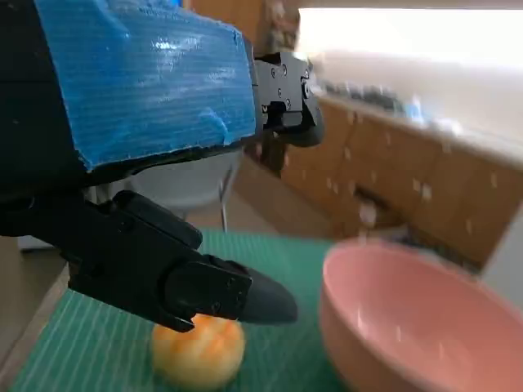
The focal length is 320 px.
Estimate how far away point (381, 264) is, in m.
0.37
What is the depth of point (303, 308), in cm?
37.3
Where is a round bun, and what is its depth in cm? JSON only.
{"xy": [198, 354], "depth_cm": 24.2}
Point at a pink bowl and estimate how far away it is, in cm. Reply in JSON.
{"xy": [417, 314], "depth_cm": 36.1}
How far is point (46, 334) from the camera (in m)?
0.26
